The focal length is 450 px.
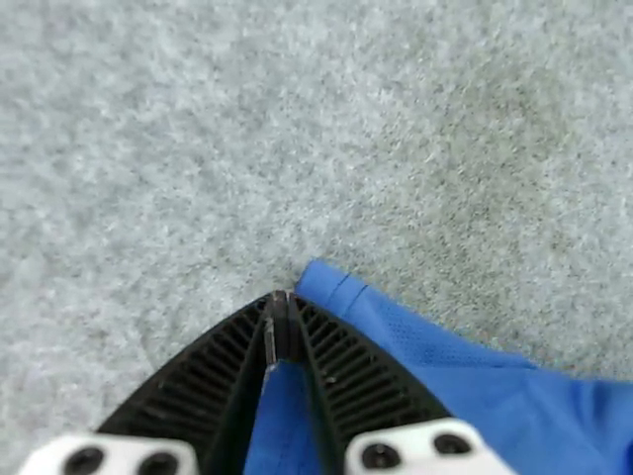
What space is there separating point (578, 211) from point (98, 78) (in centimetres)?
15.4

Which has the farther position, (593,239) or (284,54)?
(593,239)

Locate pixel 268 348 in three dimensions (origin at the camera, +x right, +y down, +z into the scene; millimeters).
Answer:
(-9, 29, 113)

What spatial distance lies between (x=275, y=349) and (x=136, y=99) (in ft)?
0.239

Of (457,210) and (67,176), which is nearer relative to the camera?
(67,176)

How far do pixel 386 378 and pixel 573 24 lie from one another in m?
0.124

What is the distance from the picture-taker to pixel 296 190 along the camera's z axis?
0.129 m

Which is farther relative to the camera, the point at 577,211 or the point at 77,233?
the point at 577,211

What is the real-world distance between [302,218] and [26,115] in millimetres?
74

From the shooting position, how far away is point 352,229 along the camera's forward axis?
135 mm

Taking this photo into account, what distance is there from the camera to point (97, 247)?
119 millimetres

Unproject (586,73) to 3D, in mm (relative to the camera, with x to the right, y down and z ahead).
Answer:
(89, -51, 143)

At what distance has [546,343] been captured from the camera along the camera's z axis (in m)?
0.163

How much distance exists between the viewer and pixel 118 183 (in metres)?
0.117

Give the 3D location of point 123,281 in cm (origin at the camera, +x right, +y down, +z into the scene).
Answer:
(-4.9, 1.3, 12.2)

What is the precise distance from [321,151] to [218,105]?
0.102 ft

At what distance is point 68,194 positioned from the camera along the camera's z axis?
4.53 inches

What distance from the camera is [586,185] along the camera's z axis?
15.3 centimetres

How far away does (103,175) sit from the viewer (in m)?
0.116

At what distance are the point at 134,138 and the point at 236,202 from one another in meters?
0.031

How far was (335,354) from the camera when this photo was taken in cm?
10.0
